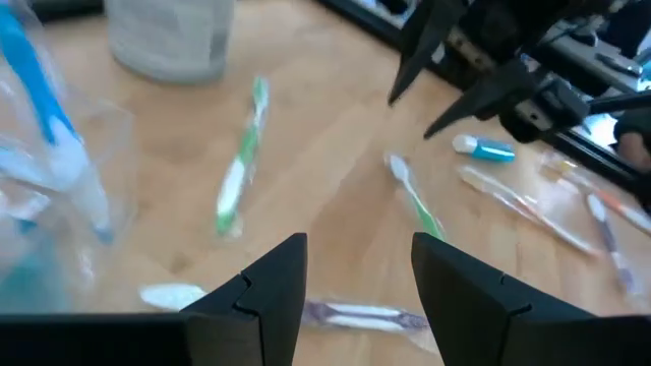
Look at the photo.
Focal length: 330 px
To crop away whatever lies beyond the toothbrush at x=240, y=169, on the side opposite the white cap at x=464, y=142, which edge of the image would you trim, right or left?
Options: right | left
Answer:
left
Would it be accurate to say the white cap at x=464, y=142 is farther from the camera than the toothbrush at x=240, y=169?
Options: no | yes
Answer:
yes
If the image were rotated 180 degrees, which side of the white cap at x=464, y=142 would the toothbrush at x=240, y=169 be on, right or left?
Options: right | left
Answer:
right
